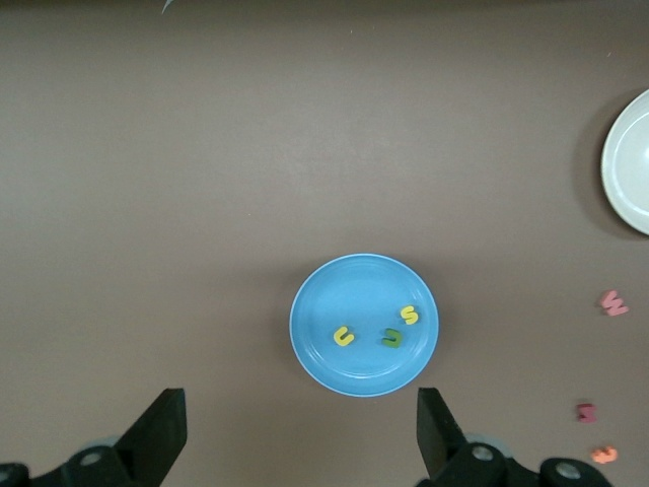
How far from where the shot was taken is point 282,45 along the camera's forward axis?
19.89 inches

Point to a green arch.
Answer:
(393,335)

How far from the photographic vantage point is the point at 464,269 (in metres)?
0.533

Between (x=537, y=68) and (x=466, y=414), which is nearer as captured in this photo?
(x=537, y=68)

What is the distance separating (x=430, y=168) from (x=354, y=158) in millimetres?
101

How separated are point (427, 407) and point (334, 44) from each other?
0.488m

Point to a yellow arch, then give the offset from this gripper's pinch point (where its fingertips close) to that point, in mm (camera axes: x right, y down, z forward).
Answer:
(344, 337), offset (33, 61, 377)

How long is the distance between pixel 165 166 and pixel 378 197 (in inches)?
11.41

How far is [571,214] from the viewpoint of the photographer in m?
0.519

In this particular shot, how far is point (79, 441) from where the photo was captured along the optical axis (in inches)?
22.82

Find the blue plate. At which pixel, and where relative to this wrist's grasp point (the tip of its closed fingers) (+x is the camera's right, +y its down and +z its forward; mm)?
(346,289), offset (36, -6, 372)

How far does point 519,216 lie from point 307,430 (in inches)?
16.56

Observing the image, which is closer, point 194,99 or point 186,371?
point 194,99

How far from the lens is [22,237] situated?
0.547 m

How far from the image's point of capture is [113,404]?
1.875 feet

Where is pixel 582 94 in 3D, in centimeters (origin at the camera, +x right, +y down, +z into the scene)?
(32.8, -19.7, 50.0)

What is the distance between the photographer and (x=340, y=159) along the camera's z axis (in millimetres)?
520

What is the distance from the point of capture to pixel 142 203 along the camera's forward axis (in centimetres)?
53.6

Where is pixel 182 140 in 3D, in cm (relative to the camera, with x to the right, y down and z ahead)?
(-19.5, -14.4, 52.4)
